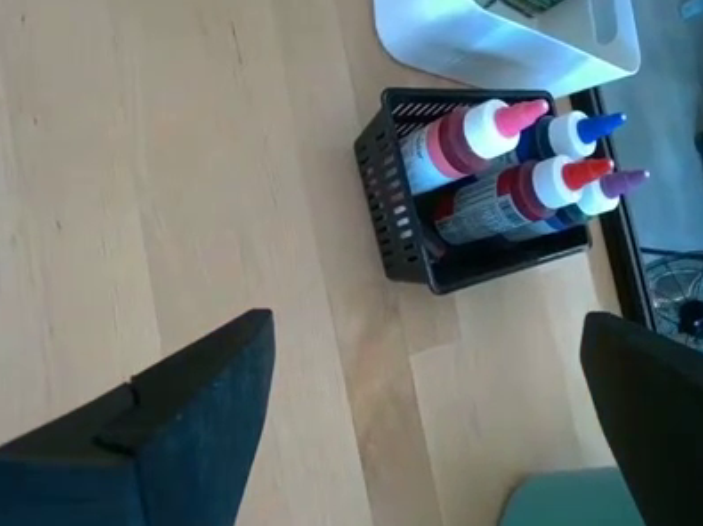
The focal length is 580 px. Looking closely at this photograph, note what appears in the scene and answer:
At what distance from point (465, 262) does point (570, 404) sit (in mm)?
154

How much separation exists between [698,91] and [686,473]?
3.20 m

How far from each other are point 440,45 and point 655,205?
2.23 meters

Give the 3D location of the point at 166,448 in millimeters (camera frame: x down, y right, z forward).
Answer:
(21, -20, 66)

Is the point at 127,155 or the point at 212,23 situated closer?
the point at 127,155

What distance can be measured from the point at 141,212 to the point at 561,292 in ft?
1.04

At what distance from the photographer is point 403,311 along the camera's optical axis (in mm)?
353

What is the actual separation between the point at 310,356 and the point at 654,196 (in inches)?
91.63

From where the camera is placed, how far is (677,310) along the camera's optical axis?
1.64 m

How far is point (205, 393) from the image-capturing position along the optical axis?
7.6 cm

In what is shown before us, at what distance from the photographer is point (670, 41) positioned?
2608mm

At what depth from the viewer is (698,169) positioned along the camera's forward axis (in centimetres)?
253.1

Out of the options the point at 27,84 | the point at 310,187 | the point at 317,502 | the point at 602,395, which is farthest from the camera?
the point at 310,187

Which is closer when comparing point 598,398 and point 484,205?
point 598,398

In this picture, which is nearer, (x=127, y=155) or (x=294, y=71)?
(x=127, y=155)

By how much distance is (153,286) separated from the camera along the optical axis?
272mm

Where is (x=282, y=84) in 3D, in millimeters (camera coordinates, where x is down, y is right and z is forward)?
(-103, -40, 330)

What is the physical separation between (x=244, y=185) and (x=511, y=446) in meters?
0.24

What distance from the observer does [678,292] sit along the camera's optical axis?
169.0 centimetres

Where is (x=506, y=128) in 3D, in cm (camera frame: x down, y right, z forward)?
(-6.6, 7.6, 27.7)

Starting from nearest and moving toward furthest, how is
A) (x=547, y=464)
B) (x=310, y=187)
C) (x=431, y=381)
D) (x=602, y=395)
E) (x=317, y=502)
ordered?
1. (x=602, y=395)
2. (x=317, y=502)
3. (x=310, y=187)
4. (x=431, y=381)
5. (x=547, y=464)

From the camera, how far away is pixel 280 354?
302 mm

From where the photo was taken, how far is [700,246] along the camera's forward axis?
7.924ft
